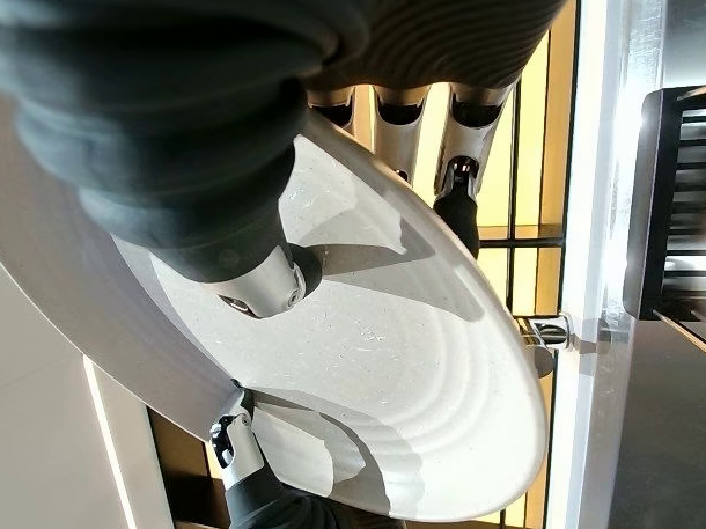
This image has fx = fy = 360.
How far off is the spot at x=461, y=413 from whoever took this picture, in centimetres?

about 13.0 cm

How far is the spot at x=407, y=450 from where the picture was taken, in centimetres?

about 16.1 cm

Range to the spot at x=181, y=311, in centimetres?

about 18.1 cm

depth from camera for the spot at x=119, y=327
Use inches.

about 6.9 in

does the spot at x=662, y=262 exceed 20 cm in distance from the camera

yes

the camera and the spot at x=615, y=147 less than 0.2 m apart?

no

